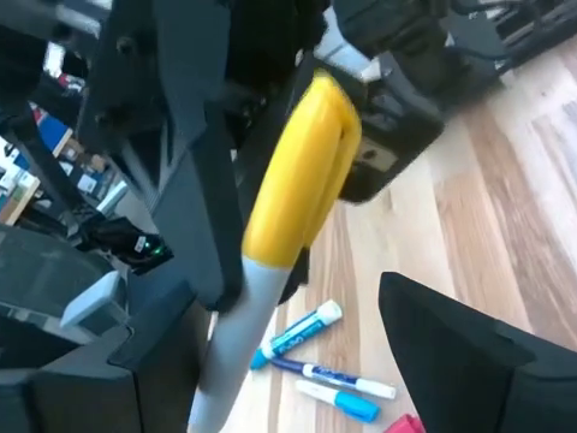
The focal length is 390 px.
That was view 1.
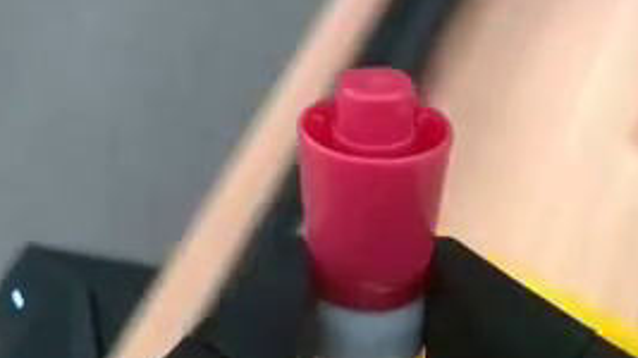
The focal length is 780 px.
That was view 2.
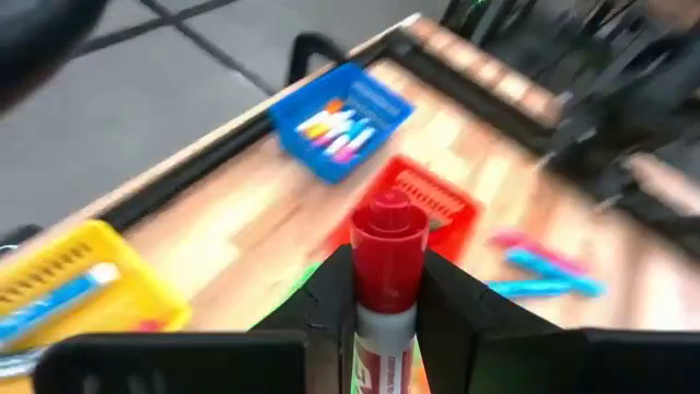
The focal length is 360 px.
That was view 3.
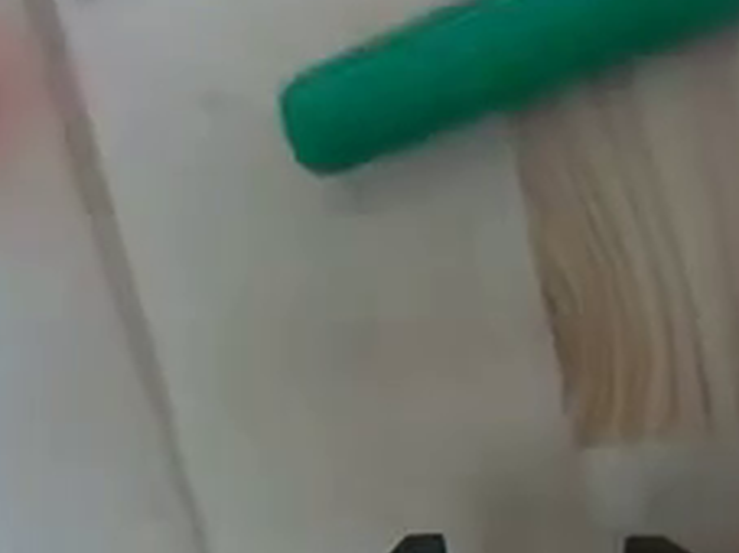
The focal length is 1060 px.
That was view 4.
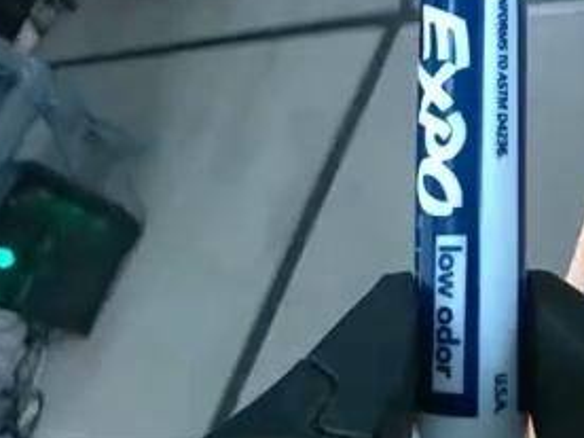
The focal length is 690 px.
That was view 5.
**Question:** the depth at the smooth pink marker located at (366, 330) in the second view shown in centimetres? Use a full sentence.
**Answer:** The smooth pink marker located at (366, 330) in the second view shown sits 9.9 cm from the camera.

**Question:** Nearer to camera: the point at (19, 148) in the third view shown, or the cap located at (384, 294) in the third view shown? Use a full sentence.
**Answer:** The point at (19, 148) in the third view shown and the cap located at (384, 294) in the third view shown differ in depth, and the closer of them is the cap located at (384, 294) in the third view shown.

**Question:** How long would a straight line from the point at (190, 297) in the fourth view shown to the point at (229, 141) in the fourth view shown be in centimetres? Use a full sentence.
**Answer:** The actual distance between the point at (190, 297) in the fourth view shown and the point at (229, 141) in the fourth view shown is close to 1.7 cm.

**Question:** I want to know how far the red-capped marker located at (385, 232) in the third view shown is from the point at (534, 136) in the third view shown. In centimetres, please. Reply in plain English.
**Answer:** Straight-line distance, the red-capped marker located at (385, 232) in the third view shown to the point at (534, 136) in the third view shown: 56.1 cm.

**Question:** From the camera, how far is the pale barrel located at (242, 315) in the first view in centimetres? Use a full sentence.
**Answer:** From the lens, the pale barrel located at (242, 315) in the first view is about 8.5 cm away.

